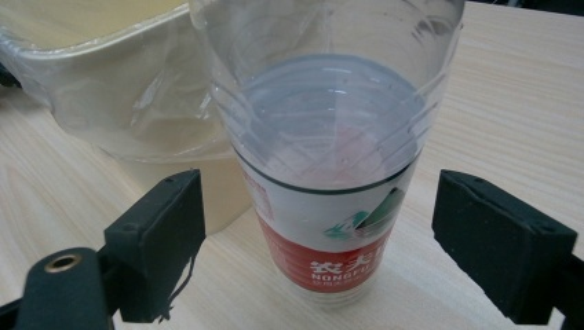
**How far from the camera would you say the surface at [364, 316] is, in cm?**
16.9

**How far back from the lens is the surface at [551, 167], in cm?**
22.0

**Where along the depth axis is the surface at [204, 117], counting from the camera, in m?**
0.146

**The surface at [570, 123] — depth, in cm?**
24.7

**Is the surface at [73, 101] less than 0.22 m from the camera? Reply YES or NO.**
YES

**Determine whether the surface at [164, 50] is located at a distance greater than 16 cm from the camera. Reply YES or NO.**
NO

